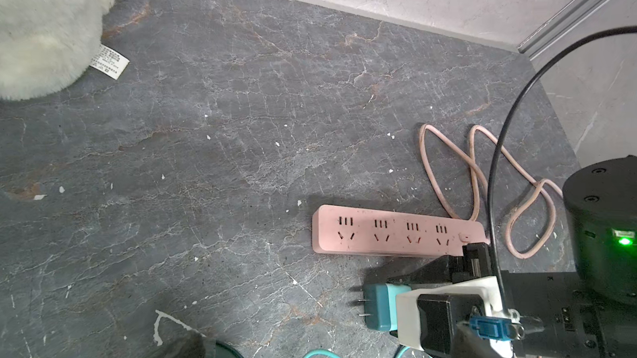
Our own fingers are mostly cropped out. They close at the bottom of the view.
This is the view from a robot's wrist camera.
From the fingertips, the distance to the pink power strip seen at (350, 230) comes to 7.3 inches.
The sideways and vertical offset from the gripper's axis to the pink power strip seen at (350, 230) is 1.0 inches to the right and 2.7 inches down.
